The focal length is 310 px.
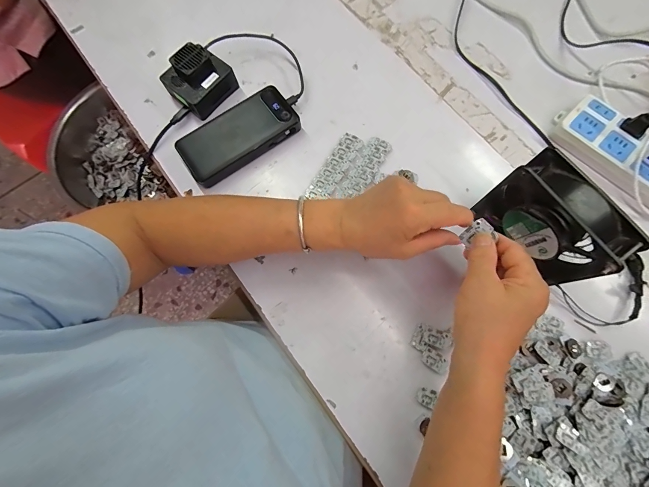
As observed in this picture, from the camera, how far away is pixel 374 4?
486 mm

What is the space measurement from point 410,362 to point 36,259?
0.345 metres

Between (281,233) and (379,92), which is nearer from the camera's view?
(281,233)

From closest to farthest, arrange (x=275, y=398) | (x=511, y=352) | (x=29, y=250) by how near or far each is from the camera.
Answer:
(x=29, y=250) < (x=511, y=352) < (x=275, y=398)

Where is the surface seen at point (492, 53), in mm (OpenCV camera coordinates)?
(246, -277, 447)

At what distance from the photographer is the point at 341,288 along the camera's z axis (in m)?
0.369

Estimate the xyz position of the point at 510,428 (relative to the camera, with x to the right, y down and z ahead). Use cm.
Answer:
(19.0, 19.0, 30.8)

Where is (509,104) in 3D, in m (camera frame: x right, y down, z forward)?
(0.260, -0.195, 0.427)

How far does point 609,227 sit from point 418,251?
6.66 inches

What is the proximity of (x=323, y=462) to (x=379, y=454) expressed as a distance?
0.072 metres

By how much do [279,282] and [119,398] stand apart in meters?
0.203

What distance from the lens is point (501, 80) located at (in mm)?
438

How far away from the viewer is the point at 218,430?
0.727ft

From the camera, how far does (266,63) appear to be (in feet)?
1.511

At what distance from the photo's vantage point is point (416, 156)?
411mm

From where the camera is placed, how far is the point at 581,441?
28.6 centimetres

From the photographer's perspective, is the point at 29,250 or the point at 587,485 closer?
the point at 29,250

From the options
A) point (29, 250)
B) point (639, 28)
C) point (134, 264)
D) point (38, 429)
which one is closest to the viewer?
point (38, 429)

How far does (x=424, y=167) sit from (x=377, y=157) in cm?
6.4

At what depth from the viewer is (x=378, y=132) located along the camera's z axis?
423mm

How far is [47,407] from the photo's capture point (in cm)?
17.1

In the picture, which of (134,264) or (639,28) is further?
(639,28)

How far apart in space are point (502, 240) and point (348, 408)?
23.7cm
